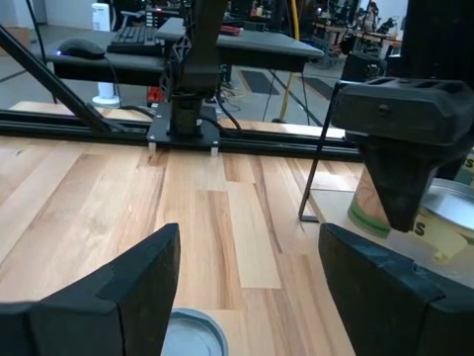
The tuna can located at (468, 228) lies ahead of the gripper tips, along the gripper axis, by 79 millimetres.
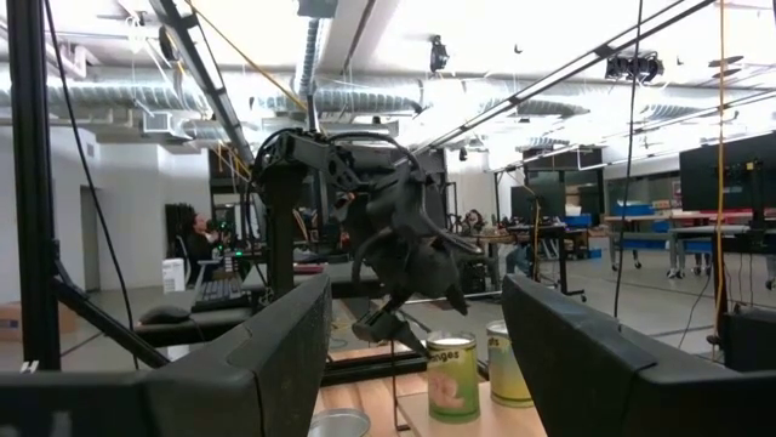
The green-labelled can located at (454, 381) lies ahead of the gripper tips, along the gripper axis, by 299 millimetres.
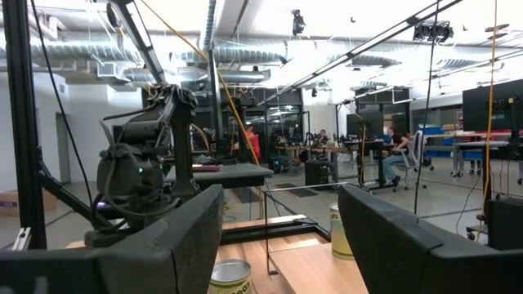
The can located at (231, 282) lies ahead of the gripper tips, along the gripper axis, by 184 millimetres.
